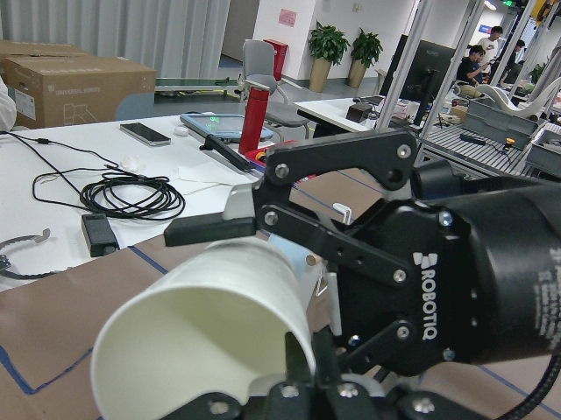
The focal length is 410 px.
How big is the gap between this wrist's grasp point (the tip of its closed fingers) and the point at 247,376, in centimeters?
4.6

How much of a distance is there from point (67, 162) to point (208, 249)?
100.4 cm

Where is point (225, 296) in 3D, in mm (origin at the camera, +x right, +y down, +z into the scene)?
(-30, 45, 216)

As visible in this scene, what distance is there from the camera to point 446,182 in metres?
0.236

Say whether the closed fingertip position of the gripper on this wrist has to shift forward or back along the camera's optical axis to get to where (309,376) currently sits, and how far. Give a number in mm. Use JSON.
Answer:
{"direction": "back", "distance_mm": 36}

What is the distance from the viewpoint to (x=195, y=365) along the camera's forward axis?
191 mm

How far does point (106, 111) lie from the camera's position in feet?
9.584

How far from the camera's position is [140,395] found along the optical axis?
0.167 m

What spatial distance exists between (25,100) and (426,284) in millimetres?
3035

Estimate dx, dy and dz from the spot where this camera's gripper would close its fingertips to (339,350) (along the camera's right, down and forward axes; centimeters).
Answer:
(1.3, 0.5, 2.1)

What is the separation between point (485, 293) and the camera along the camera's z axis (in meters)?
0.154

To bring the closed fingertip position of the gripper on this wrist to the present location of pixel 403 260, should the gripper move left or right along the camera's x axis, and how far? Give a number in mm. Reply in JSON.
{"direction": "right", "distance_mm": 38}

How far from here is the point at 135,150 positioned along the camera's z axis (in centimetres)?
119.4

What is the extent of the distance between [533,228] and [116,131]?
131.4cm

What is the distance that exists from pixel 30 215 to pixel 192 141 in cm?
63.5

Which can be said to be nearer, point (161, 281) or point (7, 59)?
point (161, 281)

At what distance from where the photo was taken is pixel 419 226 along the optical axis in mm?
168

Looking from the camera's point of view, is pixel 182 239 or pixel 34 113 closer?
pixel 182 239

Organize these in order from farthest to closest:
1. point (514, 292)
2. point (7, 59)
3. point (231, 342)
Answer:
point (7, 59) > point (231, 342) > point (514, 292)

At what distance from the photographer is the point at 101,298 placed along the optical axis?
1.856 feet

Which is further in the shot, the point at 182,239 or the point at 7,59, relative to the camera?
the point at 7,59

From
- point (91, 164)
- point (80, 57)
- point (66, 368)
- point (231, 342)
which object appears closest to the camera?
point (231, 342)

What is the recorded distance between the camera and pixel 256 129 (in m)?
1.335

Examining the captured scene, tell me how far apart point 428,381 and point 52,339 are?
1.658 ft

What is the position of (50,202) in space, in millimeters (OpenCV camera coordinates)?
(-498, -20, 871)

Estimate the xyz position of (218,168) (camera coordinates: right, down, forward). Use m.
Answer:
(-0.193, -0.131, 1.224)

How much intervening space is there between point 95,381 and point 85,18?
394.7 cm
